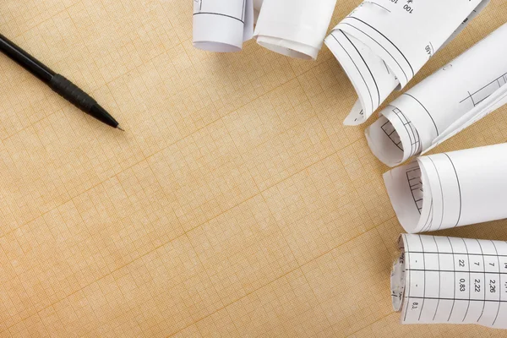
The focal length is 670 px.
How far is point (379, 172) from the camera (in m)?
0.434
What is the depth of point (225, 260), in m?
0.432
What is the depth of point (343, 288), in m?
0.433
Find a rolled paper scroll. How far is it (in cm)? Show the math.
Position in the image: (444, 103)
Edges: (374, 154), (506, 54)
Size in the image = √((506 − 374)² + (154 − 54)²) = 166 px
Physical size ≈ 10.0 cm
Depth = focal length × physical size ÷ size in the image = 670 × 10.0 ÷ 166 = 40.4 cm
